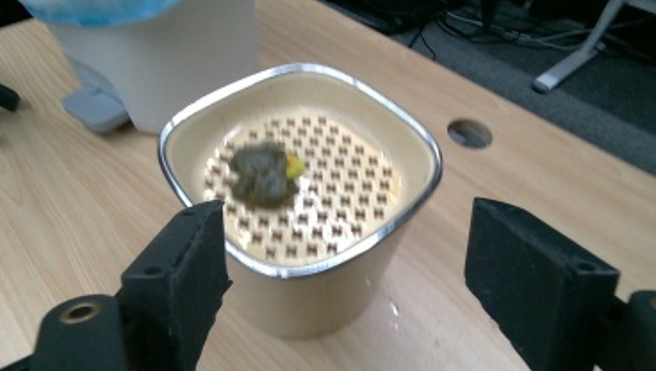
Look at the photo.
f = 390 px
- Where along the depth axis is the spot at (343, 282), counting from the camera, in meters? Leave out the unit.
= 0.209
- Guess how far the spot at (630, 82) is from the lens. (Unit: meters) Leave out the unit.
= 1.698
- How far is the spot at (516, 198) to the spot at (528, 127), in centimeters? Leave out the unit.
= 11.3
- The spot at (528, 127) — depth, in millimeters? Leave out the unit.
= 446
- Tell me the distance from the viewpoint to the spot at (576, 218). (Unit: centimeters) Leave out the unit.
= 36.9
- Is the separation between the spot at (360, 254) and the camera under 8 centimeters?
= no
